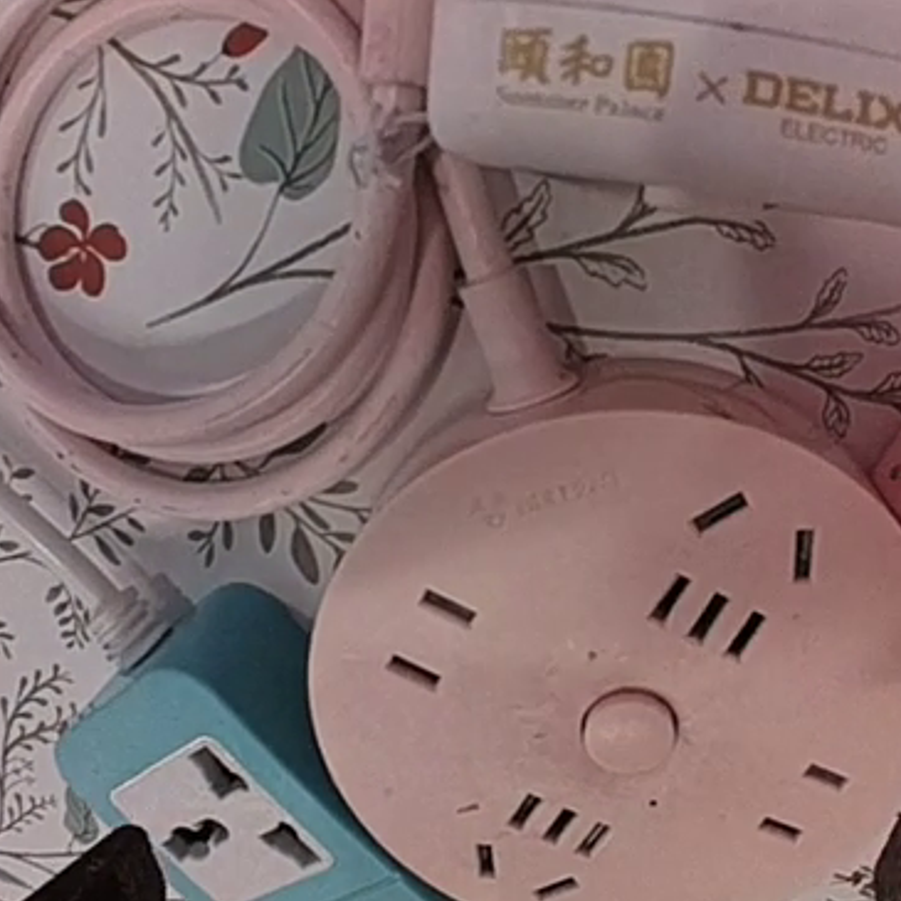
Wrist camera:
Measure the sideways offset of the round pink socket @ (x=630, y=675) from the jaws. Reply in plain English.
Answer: Measured left/right from the fingertips, the round pink socket @ (x=630, y=675) sits 0.6 in to the right.
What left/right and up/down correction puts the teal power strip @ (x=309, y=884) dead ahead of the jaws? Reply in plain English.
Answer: Aligning the claw with the teal power strip @ (x=309, y=884) in the tool frame takes 1.5 in to the left and 1.8 in down.
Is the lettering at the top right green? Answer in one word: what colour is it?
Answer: Gold
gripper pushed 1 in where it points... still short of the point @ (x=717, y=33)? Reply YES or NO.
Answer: NO
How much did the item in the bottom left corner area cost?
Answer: I can't tell its price from the photo.
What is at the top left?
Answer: It is a coiled pink cable.
